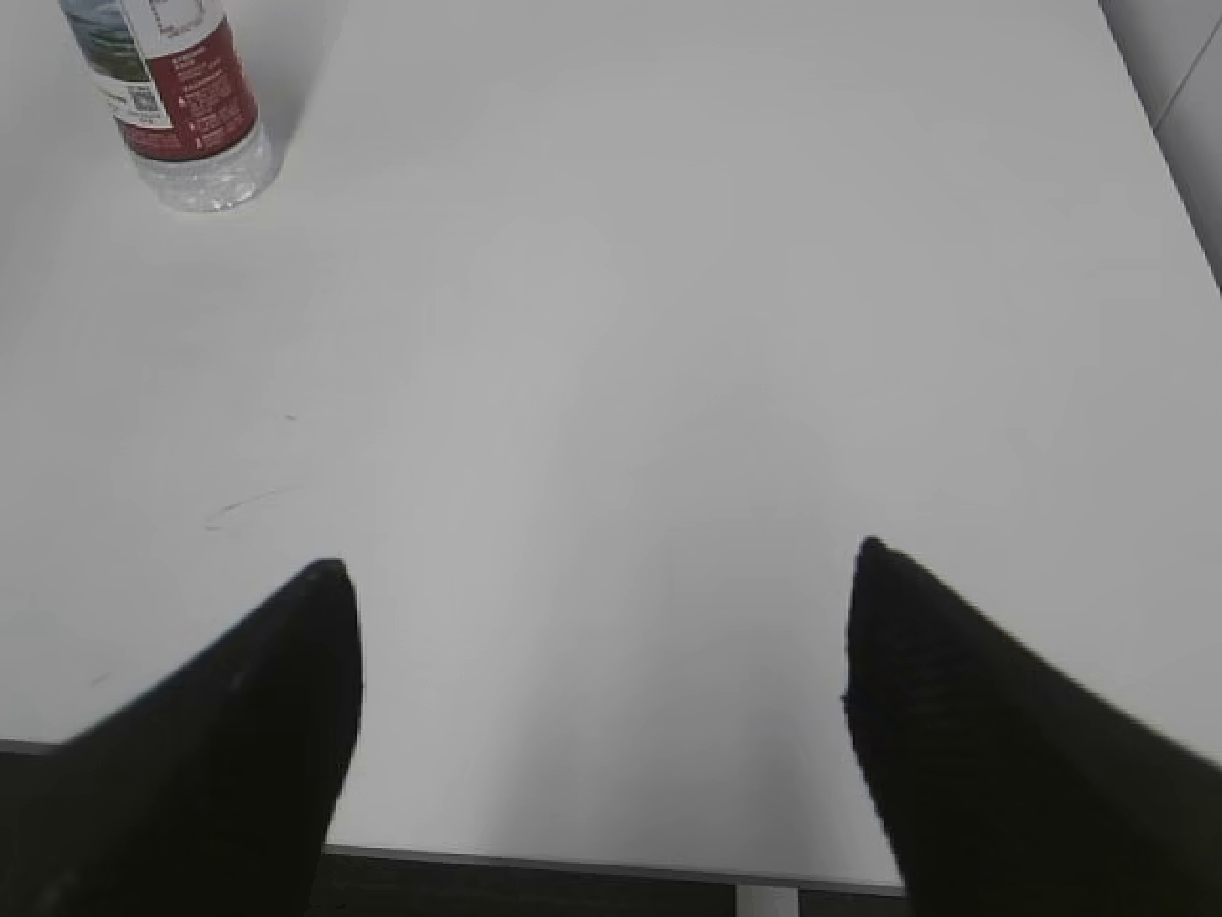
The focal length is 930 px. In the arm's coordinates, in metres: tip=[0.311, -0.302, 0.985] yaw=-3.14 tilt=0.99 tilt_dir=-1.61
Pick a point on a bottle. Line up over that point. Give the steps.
Bottle: at (182, 96)
Where the gripper would land: (555, 869)
Gap right in the picture ≈ -0.170 m
Gap up in the picture ≈ 0.301 m
Picture right, in the arm's axes = (cos(yaw), sin(yaw)) = (cos(-3.14), sin(-3.14)) = (-1.000, -0.002)
Picture up, in the arm's axes = (-sin(yaw), cos(yaw)) = (0.002, -1.000)
Move = gap right · picture right + gap up · picture up = -0.170 · (-1.000, -0.002) + 0.301 · (0.002, -1.000) = (0.171, -0.301) m
Target = tip + move = (0.311, -0.302) + (0.171, -0.301) = (0.482, -0.603) m
Length of the move = √(0.171² + (-0.301)²) = 0.346 m
Lined up before the move (within 0.02 m)? 0.346 ≥ 0.02, so no
